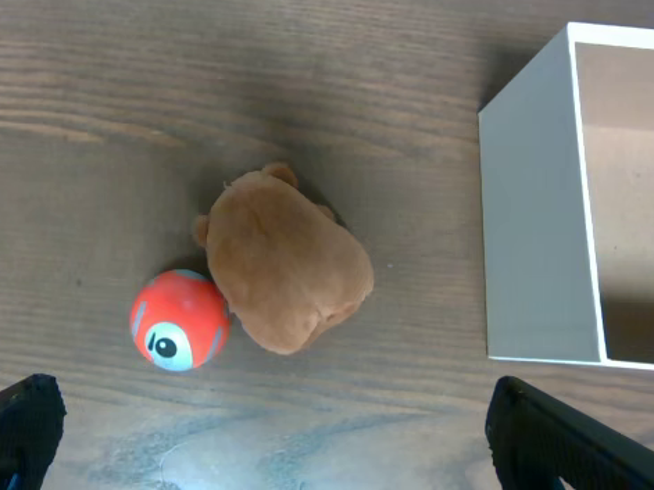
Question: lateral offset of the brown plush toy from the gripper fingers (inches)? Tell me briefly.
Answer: Estimate: 0.5 in to the right.

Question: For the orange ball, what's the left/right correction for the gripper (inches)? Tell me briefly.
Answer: That's 1.9 in to the left.

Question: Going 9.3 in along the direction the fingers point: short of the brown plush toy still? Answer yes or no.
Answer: No

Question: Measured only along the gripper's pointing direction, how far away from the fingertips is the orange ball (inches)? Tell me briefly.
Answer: Still 5.4 in.

